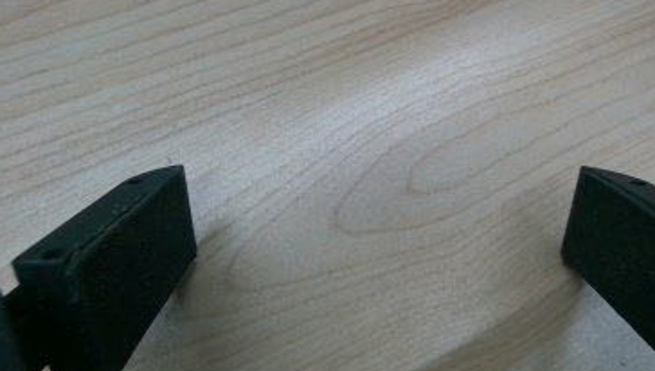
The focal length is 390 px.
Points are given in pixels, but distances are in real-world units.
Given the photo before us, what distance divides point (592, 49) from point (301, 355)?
0.410 feet

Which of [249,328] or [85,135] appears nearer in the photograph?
[249,328]

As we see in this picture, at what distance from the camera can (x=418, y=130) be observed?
0.109m

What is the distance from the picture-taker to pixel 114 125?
11.3cm

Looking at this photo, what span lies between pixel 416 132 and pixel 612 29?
78 millimetres

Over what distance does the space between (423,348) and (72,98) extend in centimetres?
11.9

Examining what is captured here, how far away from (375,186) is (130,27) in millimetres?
96

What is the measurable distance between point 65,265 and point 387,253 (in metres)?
0.065

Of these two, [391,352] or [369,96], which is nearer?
[391,352]

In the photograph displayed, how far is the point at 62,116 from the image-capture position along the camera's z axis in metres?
0.115

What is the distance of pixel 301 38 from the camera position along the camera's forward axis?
12.4cm

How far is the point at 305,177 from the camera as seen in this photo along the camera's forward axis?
4.11 inches

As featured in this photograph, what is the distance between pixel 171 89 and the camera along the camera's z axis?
118 millimetres

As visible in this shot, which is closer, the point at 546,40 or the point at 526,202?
the point at 526,202

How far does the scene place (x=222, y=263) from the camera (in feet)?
0.315

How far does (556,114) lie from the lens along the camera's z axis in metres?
0.109

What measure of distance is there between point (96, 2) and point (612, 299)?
168mm

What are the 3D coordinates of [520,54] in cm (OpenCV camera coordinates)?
(6.1, -4.1, 11.8)

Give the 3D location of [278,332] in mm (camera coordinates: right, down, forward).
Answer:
(-11, 33, 89)

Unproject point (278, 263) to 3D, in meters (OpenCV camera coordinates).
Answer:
(-0.012, 0.019, 0.096)

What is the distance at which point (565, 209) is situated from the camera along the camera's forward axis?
9.8 cm
